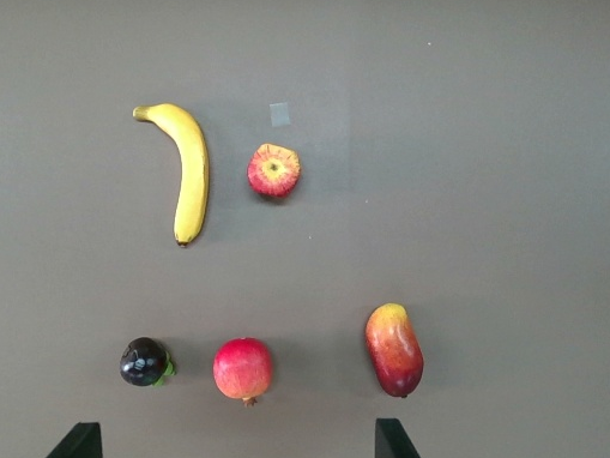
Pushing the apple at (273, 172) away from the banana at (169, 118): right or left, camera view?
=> Right.
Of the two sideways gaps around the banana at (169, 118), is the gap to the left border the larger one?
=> No.
